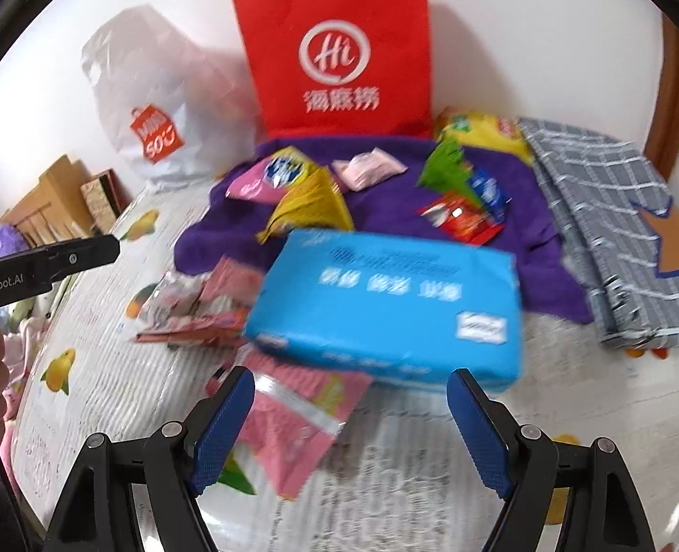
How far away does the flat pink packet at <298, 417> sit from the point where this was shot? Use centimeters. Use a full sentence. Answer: The flat pink packet at <298, 417> has a depth from the camera of 13.6 cm.
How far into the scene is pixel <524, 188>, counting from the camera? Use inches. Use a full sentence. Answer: The distance from the camera to pixel <524, 188> is 10.0 in.
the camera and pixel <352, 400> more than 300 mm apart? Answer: no
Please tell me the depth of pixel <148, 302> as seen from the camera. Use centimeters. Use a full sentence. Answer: The distance between the lens and pixel <148, 302> is 24.2 cm.
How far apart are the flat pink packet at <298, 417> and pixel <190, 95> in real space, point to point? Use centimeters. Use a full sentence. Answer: In the real scene, the flat pink packet at <298, 417> and pixel <190, 95> are separated by 39.0 cm, point to point.
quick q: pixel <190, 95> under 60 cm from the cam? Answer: yes
